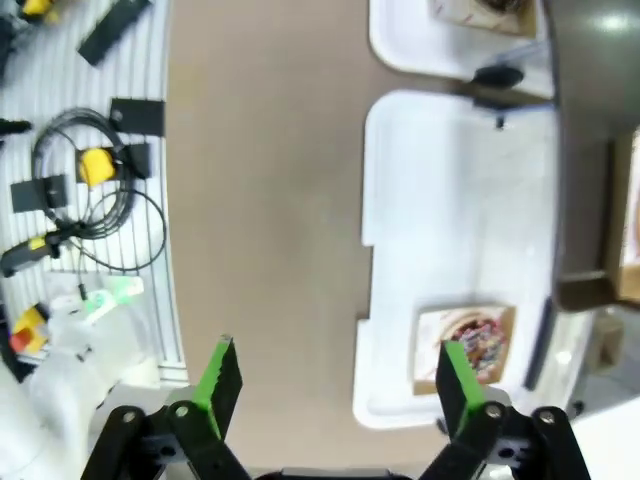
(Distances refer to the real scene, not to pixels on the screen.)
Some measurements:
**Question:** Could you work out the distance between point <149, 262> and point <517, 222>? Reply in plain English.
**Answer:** Close to 58.5 cm.

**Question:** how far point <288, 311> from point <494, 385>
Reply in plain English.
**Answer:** About 33.9 cm, straight-line.

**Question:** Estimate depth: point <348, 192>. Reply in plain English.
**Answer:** The camera is 42.6 cm from point <348, 192>.

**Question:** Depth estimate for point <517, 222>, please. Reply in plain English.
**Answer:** It's 43.8 cm away.

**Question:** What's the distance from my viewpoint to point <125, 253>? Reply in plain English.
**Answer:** Roughly 57.9 cm from the viewpoint.

